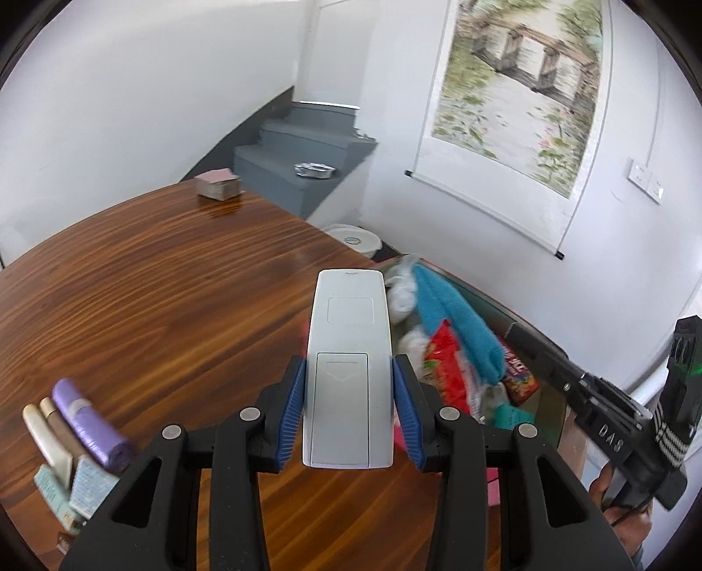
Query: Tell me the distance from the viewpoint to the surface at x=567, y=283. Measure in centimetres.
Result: Around 79.9 cm.
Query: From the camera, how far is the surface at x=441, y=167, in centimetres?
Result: Around 104.1 cm.
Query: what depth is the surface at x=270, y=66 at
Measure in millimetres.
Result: Around 1333 mm.
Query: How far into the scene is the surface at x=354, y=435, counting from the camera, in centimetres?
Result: Around 9.9 cm.
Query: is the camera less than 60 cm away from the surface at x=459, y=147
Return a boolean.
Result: False
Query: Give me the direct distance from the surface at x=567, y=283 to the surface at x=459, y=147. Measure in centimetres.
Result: Around 70.8 cm.
